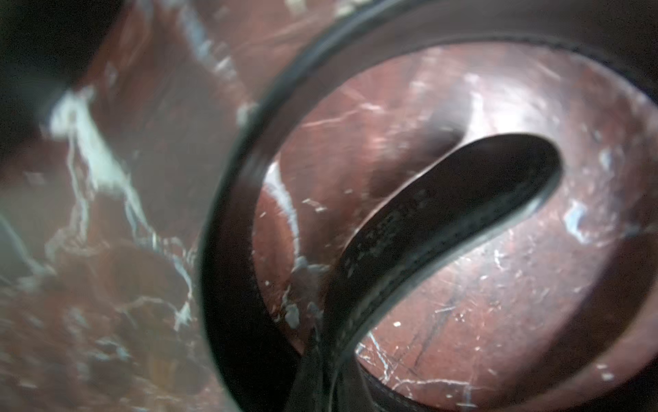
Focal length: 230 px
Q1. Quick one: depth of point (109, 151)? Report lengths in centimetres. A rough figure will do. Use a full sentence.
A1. The distance between the camera and point (109, 151) comes out to 9cm.

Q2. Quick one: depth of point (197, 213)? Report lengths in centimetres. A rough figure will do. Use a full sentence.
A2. The distance between the camera and point (197, 213) comes out to 10cm.

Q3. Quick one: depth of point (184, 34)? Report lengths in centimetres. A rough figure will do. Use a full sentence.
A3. The distance between the camera and point (184, 34) comes out to 8cm.

